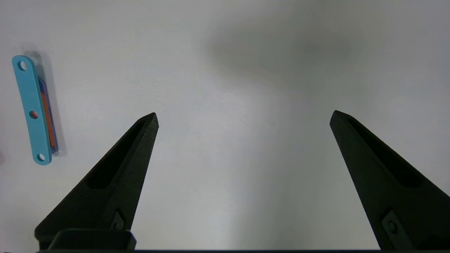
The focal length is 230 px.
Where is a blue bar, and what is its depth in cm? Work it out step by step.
Position in the image: (32, 108)
Edges: (21, 55), (45, 164)
Size in the image = √((45 - 21)² + (164 - 55)²) = 112 px
Actual size ≈ 11.7 cm
Distance = focal length · actual size / size in the image = 230 · 11.7 / 112 = 24.0 cm
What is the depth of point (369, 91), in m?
0.208
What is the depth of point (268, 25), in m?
0.199
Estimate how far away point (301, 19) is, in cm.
19.4
